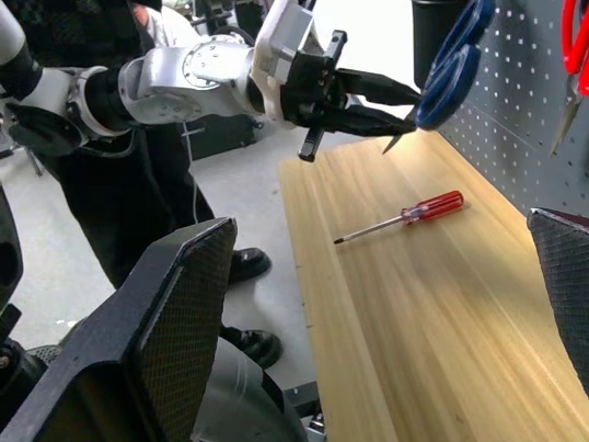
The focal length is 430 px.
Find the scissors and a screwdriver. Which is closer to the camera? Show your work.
Scissors: at (585, 54), depth ≈ 31.1 cm
Screwdriver: at (449, 202), depth ≈ 56.8 cm
Comparison: 31.1 < 56.8
Closer: scissors
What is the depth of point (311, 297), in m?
0.495
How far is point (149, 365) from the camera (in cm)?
6.1
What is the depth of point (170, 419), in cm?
6.6
